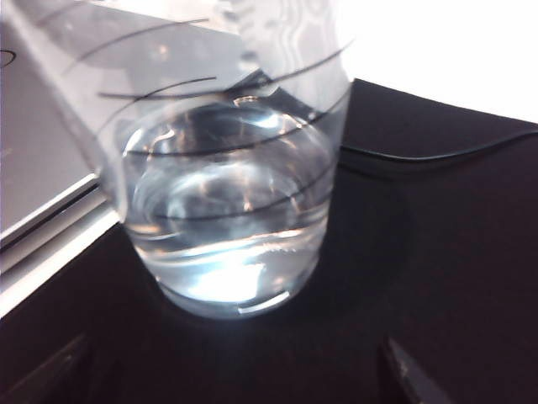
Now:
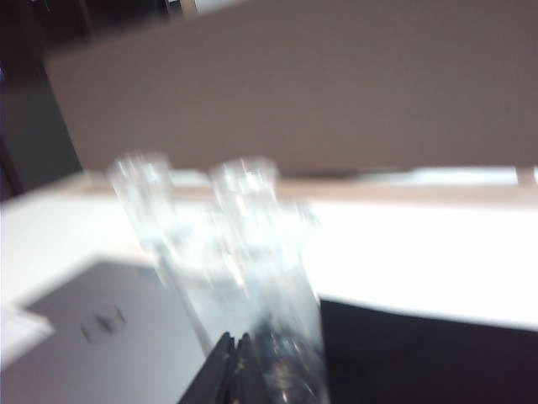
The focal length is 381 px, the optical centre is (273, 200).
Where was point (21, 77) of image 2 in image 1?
out of view
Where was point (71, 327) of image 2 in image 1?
out of view
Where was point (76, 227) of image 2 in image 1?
out of view
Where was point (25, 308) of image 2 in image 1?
out of view
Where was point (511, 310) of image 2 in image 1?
out of view
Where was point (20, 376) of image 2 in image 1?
out of view
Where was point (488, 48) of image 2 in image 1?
out of view
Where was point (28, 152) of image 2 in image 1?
out of view
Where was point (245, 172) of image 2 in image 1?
out of view
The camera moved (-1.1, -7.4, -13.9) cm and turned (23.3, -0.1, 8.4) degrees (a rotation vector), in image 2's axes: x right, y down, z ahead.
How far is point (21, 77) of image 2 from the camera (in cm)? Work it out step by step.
Same point in image 1: out of view, so can't triangulate
Depth ≈ 261.1 cm
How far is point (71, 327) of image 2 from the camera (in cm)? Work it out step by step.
Same point in image 1: out of view, so can't triangulate
Depth ≈ 39.8 cm
